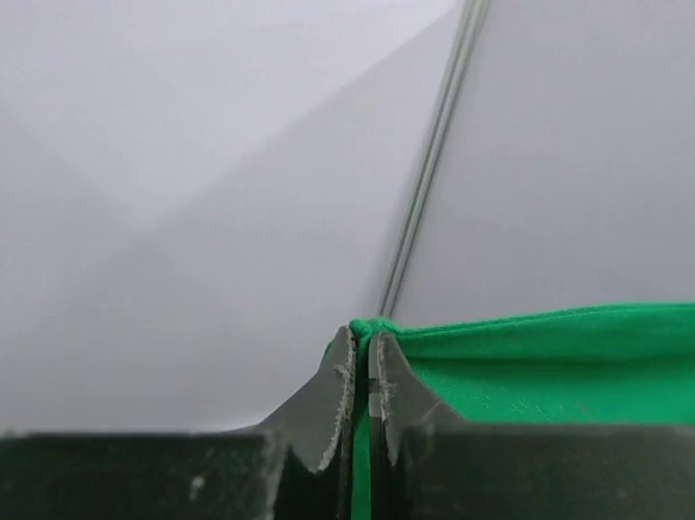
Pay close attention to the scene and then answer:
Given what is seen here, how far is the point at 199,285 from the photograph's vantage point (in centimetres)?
90.8

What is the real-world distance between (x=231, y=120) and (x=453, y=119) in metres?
0.507

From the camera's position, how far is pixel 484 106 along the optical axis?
1.095m

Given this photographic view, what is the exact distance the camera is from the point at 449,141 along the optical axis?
3.774ft

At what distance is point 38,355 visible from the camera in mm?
778

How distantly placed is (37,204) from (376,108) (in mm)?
587

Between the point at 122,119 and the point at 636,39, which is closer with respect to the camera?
the point at 122,119

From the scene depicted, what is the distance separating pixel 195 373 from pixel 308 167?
41.2 centimetres

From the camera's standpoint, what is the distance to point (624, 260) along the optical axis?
2.953 ft

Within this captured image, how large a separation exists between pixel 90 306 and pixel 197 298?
0.552 feet

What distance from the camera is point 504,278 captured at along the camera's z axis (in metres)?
1.052

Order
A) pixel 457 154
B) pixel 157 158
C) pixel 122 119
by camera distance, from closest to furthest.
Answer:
pixel 122 119 < pixel 157 158 < pixel 457 154

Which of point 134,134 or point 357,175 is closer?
point 134,134

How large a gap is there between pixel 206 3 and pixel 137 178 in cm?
25.4

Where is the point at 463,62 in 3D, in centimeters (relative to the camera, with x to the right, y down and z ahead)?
(23.7, -40.3, 111.3)

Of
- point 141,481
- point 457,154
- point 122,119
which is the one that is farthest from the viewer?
point 457,154

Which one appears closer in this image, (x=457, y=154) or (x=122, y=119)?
(x=122, y=119)

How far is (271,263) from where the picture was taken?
99.5cm

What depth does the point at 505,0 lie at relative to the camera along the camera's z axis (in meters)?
1.073

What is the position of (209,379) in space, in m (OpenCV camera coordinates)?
(-0.247, 0.214, 0.991)

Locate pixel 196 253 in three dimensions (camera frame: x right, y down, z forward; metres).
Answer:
(-0.238, -0.010, 0.885)

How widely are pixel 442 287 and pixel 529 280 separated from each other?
19.5 cm

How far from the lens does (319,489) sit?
4.6 centimetres
